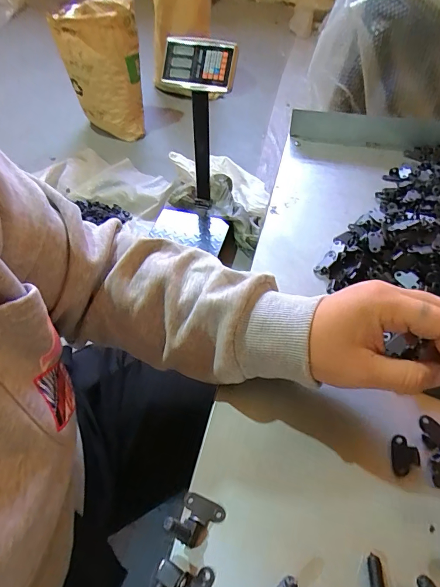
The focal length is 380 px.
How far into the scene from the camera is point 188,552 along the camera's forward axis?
241mm

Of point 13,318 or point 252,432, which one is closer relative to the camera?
point 13,318

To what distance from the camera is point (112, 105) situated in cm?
194.6

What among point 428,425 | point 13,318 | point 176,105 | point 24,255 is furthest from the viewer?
point 176,105

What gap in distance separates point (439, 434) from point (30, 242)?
0.325m

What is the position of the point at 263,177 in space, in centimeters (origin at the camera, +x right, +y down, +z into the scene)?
(22.2, -59.5, 196.8)

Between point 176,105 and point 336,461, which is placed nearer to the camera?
point 336,461

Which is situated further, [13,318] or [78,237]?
[78,237]

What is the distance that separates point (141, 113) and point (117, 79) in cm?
21.8

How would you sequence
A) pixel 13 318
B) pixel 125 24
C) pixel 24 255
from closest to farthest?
pixel 13 318, pixel 24 255, pixel 125 24

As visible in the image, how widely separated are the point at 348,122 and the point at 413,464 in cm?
46.3

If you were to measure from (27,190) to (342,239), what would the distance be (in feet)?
1.036

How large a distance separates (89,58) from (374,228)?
1953 mm

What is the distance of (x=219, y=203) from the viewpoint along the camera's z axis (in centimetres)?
164.4

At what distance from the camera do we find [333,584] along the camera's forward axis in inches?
9.09

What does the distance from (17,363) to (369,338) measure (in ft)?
0.740

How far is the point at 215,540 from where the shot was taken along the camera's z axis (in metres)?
0.247

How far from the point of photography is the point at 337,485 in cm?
26.6

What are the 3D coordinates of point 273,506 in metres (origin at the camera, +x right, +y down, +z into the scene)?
(0.036, 0.144, 0.259)

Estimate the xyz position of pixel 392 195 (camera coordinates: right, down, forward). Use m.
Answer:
(0.213, -0.120, 0.472)

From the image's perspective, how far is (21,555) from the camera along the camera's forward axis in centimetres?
23.1

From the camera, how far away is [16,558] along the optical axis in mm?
225

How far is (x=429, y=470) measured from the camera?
267 millimetres
